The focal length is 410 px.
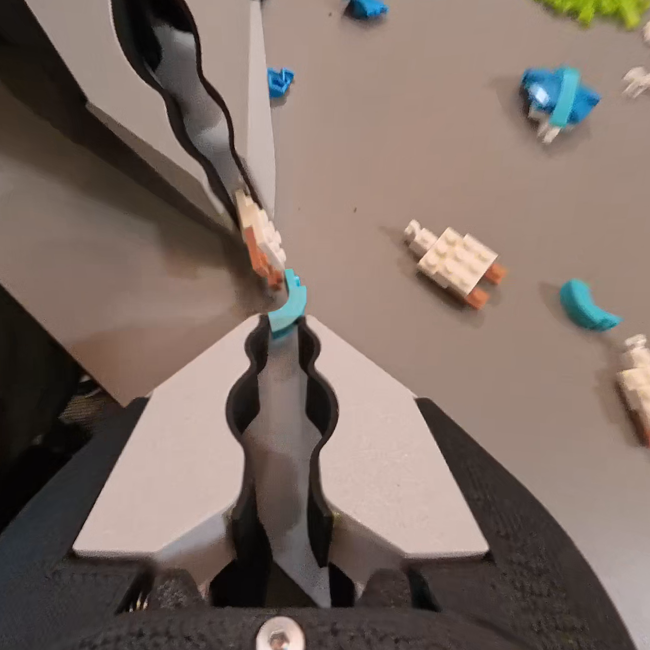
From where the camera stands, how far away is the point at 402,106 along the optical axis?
23.2 cm

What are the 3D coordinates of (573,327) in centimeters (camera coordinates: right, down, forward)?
(10.8, 0.2, 19.8)

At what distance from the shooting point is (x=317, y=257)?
0.592ft

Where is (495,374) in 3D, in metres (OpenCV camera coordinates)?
(0.068, 0.021, 0.178)

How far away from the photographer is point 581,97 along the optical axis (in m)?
0.249

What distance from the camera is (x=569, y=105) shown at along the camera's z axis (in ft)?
0.784

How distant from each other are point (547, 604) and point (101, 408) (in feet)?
2.746

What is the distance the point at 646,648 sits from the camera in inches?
5.80

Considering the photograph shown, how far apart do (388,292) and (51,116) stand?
0.542ft

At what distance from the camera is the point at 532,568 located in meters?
0.063

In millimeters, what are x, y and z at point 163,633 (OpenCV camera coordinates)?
(-20, 38, 46)

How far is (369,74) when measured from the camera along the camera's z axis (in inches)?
9.31

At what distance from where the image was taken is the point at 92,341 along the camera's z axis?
141 millimetres

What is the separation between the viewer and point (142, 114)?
136 mm
